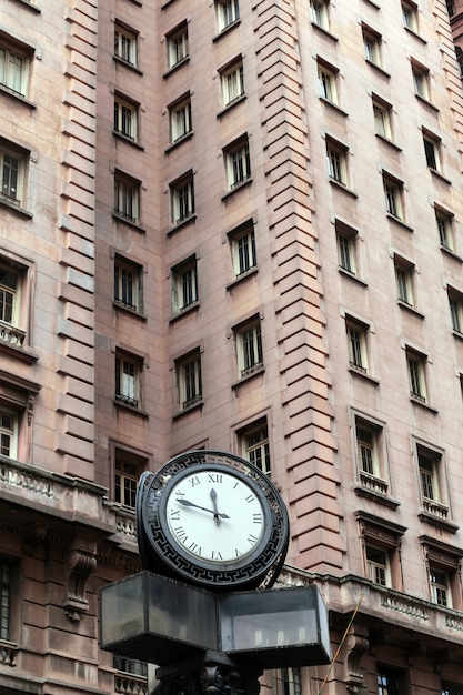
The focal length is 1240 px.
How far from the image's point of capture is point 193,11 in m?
47.9

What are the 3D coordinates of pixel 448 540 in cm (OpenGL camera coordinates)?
(689, -613, -3953)

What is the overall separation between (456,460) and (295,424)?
819cm

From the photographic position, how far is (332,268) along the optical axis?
40156 mm

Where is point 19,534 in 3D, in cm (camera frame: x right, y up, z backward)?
(-487, -429, -2852)

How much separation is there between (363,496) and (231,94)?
1624cm

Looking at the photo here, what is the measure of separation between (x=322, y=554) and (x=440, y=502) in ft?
26.4

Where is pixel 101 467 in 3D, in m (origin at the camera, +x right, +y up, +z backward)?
(-3.76, -3.49, -35.97)

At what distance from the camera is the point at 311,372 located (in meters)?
36.4

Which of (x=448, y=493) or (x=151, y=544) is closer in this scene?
(x=151, y=544)

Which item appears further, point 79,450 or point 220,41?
point 220,41

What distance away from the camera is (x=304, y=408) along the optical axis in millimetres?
35875

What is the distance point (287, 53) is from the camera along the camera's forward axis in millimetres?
43094

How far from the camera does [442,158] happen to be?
50469mm

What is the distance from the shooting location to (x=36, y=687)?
26656 mm

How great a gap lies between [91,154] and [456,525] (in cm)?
1645

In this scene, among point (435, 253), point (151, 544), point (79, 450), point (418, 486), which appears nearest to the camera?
point (151, 544)

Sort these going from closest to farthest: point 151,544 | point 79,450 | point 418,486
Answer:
point 151,544, point 79,450, point 418,486

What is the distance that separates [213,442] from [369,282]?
8033 millimetres

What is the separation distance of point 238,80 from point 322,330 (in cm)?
1150

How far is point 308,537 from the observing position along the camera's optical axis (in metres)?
34.2

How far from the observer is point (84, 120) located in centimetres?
3684

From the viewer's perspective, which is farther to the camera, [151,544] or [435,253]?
[435,253]
